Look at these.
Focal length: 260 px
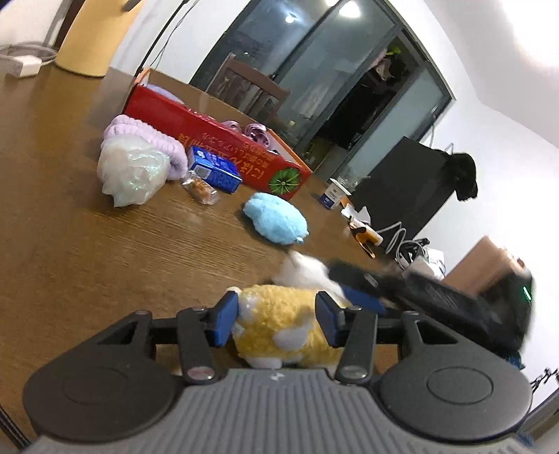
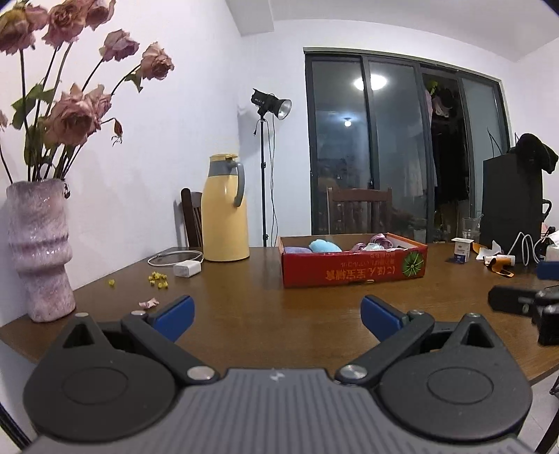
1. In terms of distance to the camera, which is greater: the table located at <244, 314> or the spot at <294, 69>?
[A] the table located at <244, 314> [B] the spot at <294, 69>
[B]
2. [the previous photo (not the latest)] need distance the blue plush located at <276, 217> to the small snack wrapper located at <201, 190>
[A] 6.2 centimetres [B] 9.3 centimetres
[B]
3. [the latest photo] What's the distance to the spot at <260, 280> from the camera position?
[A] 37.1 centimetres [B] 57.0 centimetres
[B]
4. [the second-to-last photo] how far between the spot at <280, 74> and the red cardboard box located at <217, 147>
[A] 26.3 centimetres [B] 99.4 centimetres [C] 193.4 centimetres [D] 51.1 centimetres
[C]
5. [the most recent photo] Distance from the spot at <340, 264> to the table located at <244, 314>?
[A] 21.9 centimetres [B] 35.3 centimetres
[A]
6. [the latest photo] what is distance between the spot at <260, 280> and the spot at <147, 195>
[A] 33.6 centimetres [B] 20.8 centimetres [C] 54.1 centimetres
[C]
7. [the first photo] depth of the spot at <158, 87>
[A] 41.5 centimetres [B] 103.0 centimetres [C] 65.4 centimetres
[A]
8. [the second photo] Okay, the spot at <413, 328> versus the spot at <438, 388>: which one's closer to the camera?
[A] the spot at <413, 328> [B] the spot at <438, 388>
[B]
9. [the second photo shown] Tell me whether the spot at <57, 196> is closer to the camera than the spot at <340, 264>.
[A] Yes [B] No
[A]
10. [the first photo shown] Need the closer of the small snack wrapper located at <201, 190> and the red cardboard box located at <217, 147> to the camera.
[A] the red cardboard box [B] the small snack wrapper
[B]
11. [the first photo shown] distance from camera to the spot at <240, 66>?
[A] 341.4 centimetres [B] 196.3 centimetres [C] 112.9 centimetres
[C]
